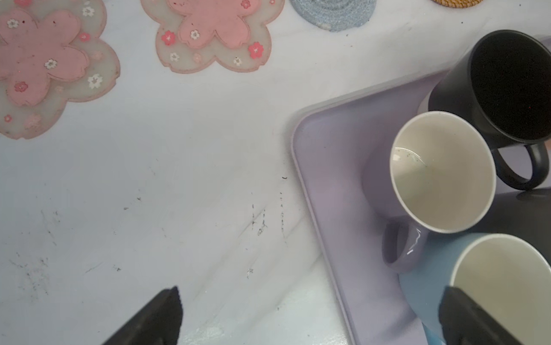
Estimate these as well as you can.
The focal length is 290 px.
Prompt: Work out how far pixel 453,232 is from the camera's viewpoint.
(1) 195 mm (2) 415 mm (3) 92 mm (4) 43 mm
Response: 1

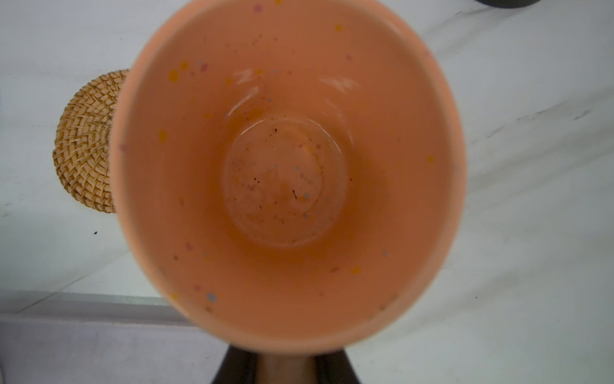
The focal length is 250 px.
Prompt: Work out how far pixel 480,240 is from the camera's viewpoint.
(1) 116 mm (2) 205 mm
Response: 2

